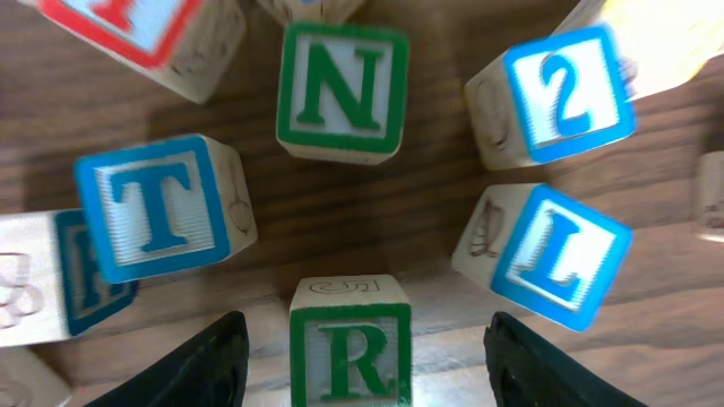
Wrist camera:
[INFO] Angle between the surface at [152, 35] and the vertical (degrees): 89
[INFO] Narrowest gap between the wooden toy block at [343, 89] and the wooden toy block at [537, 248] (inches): 1.3
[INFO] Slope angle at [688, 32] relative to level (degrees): 4
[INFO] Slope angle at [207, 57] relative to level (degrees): 90
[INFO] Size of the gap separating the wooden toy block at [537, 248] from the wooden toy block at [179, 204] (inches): 2.4
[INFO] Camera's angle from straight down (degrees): 5
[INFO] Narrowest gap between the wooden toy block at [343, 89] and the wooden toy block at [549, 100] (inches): 0.9
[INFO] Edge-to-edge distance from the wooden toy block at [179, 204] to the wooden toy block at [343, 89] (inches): 0.6
